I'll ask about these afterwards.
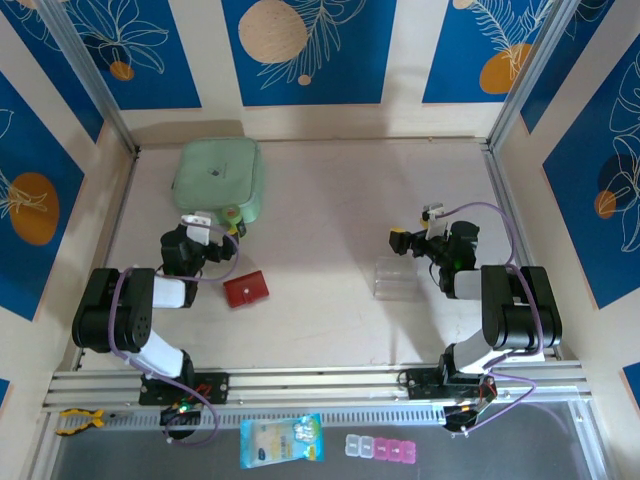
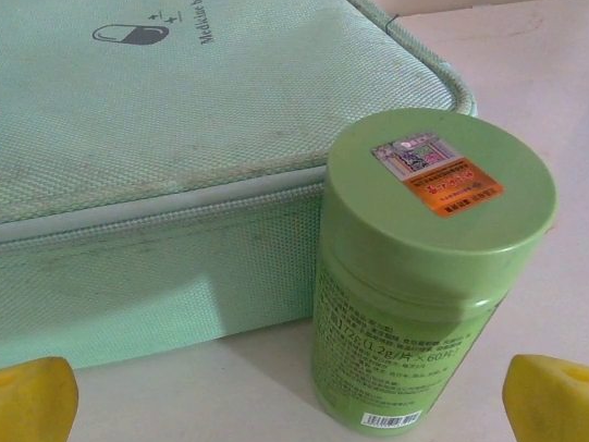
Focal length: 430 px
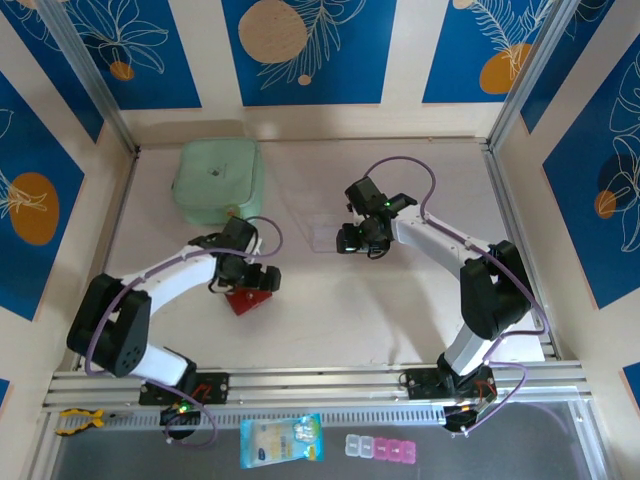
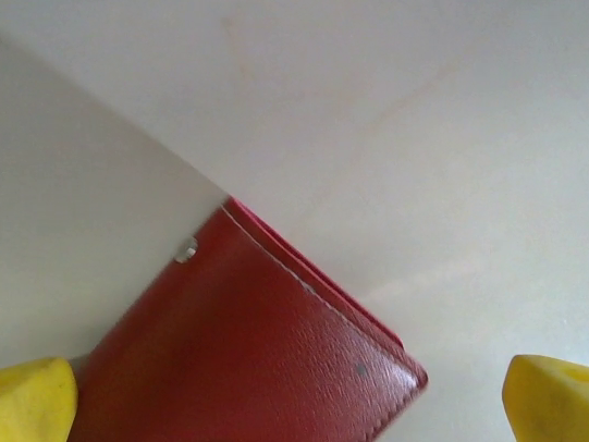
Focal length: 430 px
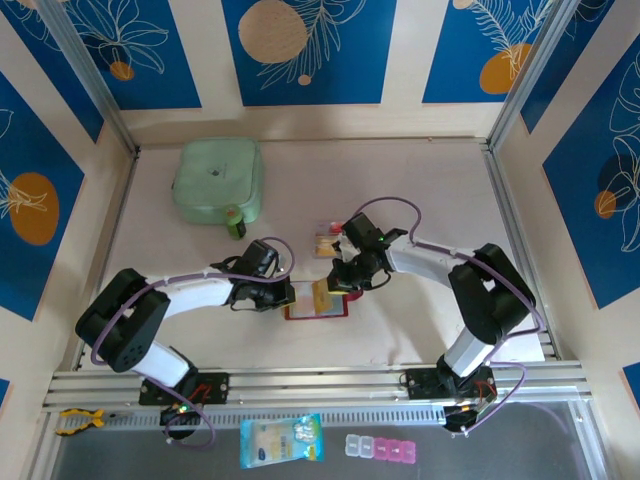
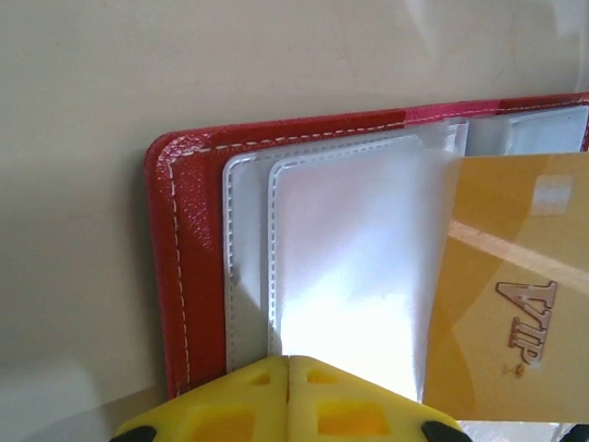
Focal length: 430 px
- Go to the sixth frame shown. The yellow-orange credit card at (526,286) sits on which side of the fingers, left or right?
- right
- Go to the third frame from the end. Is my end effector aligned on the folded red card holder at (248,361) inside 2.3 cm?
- yes
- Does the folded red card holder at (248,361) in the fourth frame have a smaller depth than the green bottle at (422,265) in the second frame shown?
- no
